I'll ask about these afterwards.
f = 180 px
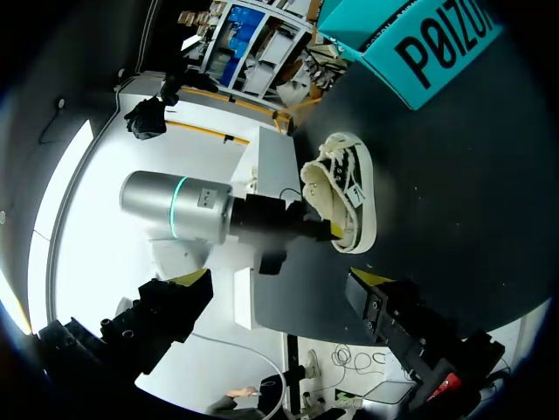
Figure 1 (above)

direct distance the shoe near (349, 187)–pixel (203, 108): 2.2 m
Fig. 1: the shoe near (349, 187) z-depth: 0.3 m
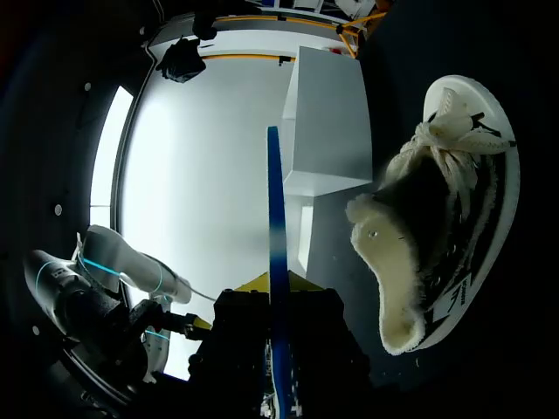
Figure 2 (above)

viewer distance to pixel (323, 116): 0.3 m
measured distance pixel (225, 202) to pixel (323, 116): 1.4 m
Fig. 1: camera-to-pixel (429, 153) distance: 0.2 m
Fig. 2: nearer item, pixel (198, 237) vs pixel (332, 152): pixel (332, 152)
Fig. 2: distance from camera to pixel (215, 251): 1.6 m
